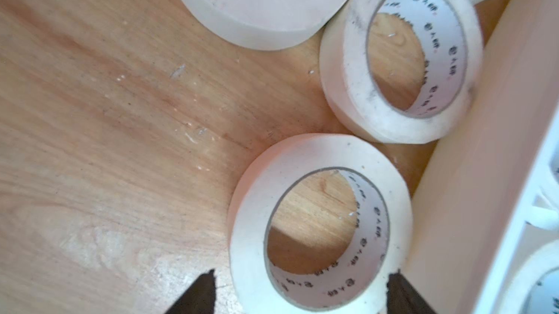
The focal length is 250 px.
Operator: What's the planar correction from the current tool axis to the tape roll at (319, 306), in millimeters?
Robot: 14 millimetres to the right, then 63 millimetres down
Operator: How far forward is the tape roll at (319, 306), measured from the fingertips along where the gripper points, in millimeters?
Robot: about 31 millimetres
